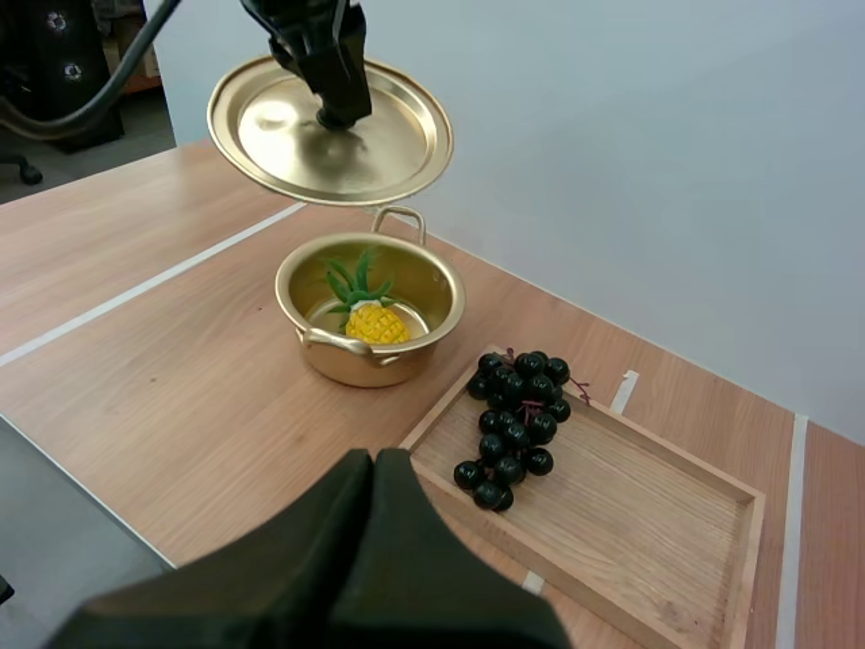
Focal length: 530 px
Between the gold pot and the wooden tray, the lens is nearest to the wooden tray.
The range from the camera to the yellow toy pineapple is 454 millimeters.
